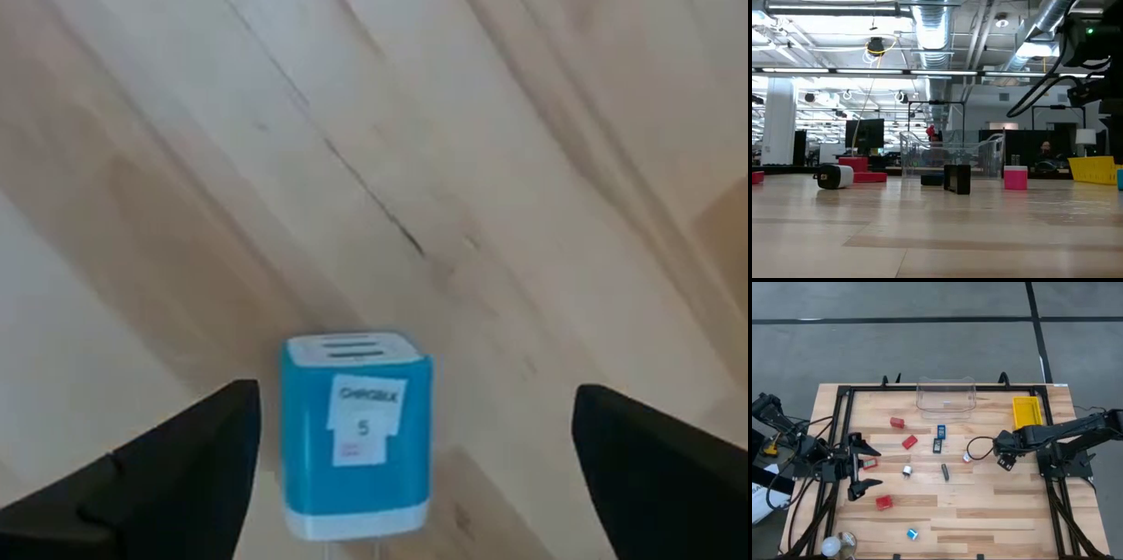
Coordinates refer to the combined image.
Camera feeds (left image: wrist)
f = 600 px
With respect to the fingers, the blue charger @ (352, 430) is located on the left.
